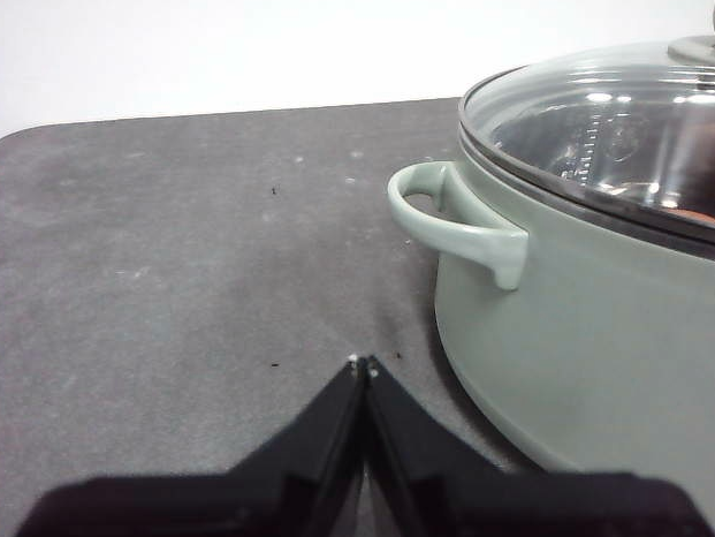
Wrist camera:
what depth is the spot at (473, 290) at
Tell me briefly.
Estimated at 224 millimeters.
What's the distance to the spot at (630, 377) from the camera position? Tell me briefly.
Looks like 172 millimeters.
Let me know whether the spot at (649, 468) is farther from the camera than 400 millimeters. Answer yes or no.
no
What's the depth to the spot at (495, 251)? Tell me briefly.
187 millimeters from the camera.
